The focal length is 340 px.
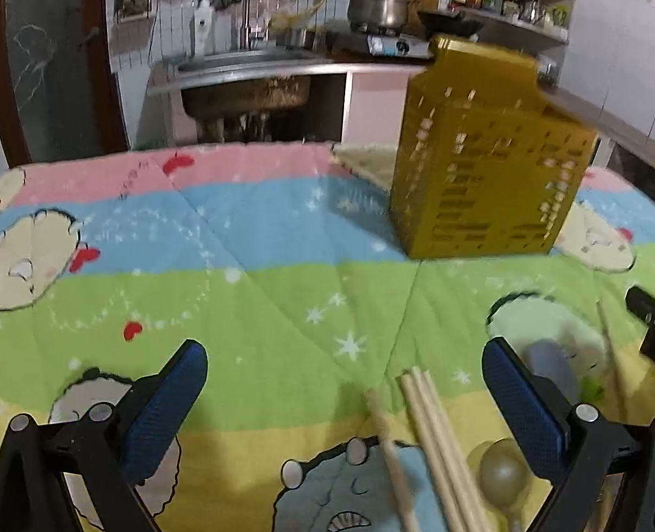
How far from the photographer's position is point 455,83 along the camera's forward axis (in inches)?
9.08

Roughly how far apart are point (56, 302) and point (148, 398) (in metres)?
0.204

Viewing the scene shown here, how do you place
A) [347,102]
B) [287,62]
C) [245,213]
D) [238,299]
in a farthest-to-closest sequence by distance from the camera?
1. [347,102]
2. [287,62]
3. [245,213]
4. [238,299]

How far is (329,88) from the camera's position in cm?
104.4

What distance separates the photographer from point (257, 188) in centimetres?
30.8

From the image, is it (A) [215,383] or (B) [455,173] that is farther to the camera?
(B) [455,173]

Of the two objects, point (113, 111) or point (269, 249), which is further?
point (113, 111)

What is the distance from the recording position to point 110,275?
0.221 meters

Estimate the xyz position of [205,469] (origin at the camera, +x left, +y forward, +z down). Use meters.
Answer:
(0.061, 0.137, 0.101)

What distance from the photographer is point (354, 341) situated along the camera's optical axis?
0.654ft

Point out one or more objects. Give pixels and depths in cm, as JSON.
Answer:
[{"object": "blue spoon", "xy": [553, 365], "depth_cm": 17.3}, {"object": "sink", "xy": [245, 87], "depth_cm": 89.3}, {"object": "olive spoon", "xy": [504, 473], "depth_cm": 12.9}, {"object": "yellow perforated utensil holder", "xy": [484, 154], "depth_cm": 20.1}]

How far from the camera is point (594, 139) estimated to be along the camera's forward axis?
0.192 meters

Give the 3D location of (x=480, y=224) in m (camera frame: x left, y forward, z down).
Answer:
(-0.119, 0.241, -0.032)

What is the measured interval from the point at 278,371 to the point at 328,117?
1115mm

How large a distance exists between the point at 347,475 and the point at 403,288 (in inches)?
5.25

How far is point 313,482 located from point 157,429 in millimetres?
96

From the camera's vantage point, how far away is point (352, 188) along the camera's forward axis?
316mm

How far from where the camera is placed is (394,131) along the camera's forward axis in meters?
1.218
